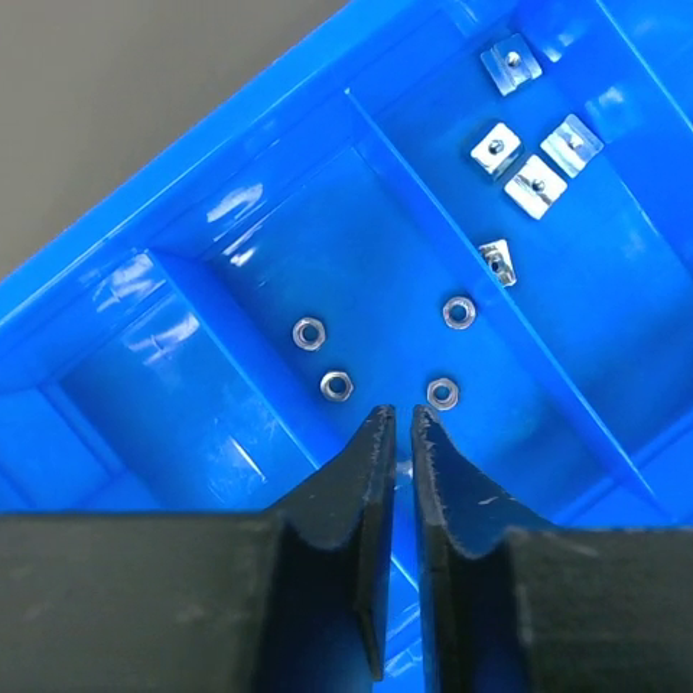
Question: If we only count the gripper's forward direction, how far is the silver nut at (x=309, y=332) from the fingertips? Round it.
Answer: Approximately 0.08 metres.

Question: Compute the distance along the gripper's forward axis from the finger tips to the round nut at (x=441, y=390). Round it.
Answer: Approximately 0.06 metres.

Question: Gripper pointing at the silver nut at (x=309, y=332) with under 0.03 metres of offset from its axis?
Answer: Nope.

